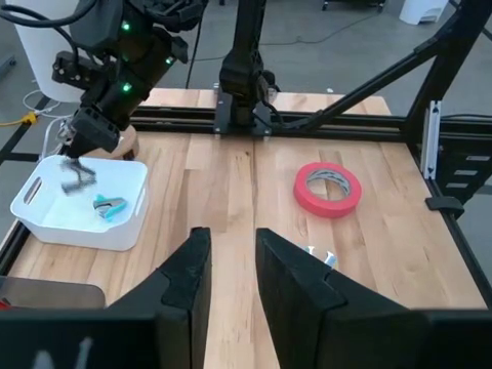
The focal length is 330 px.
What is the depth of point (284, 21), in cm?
327.3
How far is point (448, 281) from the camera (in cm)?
50.2
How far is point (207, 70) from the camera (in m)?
2.651
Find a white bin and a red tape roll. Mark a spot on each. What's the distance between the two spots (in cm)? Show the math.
White bin: pixel (59, 216), depth ≈ 58.6 cm
Red tape roll: pixel (317, 170), depth ≈ 64.1 cm
Gap across the image ≈ 48.1 cm
Depth gap = 64.1 - 58.6 = 5.5 cm
Total distance = √(gap across the image² + depth gap²) = √(48.1² + 5.5²) = 48.4 cm
